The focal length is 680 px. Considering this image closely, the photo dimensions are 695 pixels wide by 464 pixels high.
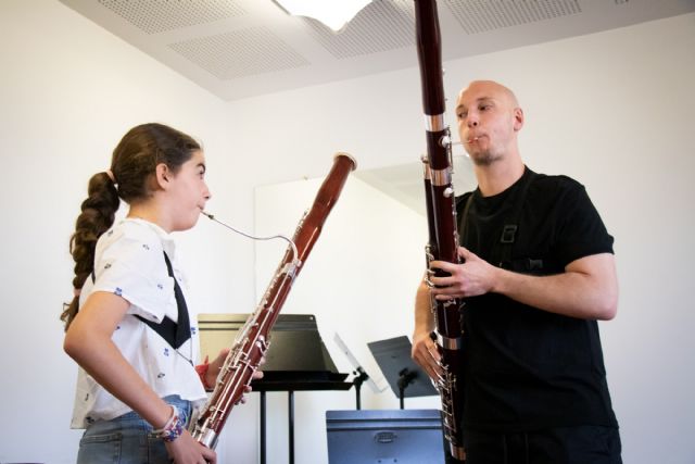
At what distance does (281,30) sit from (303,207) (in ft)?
3.67

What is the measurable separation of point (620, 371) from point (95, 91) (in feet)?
10.1

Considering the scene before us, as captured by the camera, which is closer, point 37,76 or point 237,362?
point 237,362

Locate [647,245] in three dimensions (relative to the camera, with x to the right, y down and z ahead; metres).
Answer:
(1.57, 0.07, 3.55)

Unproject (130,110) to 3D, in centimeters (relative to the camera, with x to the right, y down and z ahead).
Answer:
(-118, -66, 370)

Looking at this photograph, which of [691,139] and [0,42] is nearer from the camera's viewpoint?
[0,42]

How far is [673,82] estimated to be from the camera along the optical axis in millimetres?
3609

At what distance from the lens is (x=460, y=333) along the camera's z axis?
1.62 metres

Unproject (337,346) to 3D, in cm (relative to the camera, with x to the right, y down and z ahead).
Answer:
(-6, 68, 403)

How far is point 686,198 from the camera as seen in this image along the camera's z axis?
352 cm

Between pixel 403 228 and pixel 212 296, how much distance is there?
1.29m

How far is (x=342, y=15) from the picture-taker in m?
3.20

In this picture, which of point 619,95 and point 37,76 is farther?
point 619,95

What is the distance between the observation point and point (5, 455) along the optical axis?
9.06ft

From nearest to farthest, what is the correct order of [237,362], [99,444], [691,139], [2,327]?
1. [99,444]
2. [237,362]
3. [2,327]
4. [691,139]

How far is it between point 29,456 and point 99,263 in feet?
6.33

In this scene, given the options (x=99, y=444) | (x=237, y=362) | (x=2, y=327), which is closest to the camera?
(x=99, y=444)

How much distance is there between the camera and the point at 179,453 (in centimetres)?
131

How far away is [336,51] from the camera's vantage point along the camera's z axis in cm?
394

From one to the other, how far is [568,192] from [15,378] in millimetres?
2383

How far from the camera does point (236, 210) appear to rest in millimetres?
4496

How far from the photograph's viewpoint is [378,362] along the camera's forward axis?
353 centimetres

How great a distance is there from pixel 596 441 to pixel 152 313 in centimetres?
94
